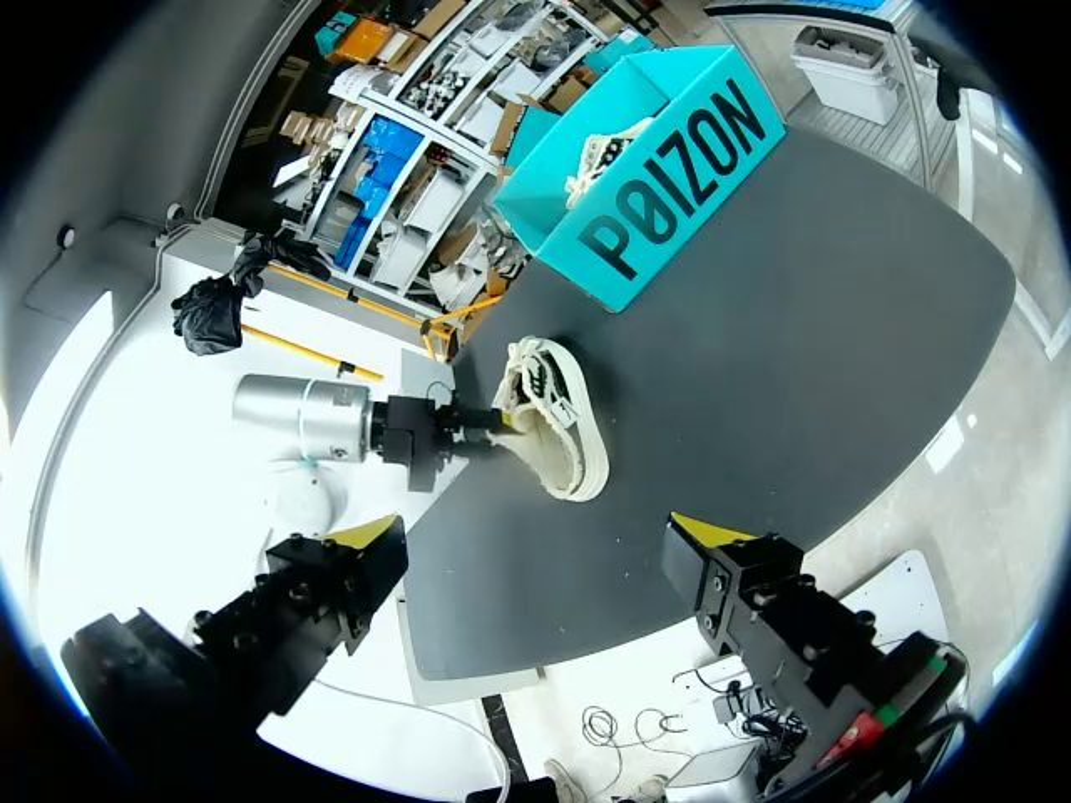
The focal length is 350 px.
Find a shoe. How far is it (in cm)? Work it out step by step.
Pixel: (556, 439)
Opposite edges: (491, 438), (590, 408)
Apparent size = √((590 - 491)² + (438 - 408)²) = 103 px
Physical size ≈ 12.8 cm
Depth = focal length · physical size / apparent size = 350 · 12.8 / 103 = 43.5 cm
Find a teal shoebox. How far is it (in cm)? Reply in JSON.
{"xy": [715, 126], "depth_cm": 28.5}
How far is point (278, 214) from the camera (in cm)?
212.8
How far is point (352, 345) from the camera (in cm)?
213.8
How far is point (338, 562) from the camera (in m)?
0.07
